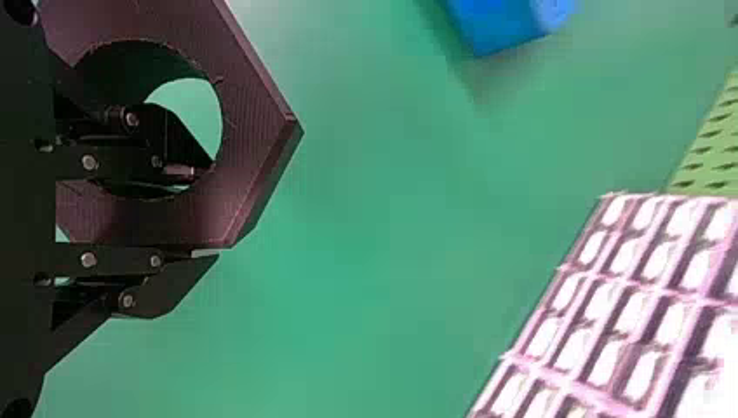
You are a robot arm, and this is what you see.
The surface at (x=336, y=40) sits 37.6 cm from the camera.
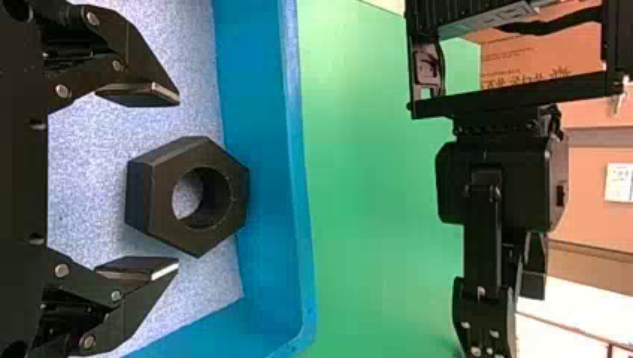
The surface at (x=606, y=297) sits 148.8 cm from the camera.
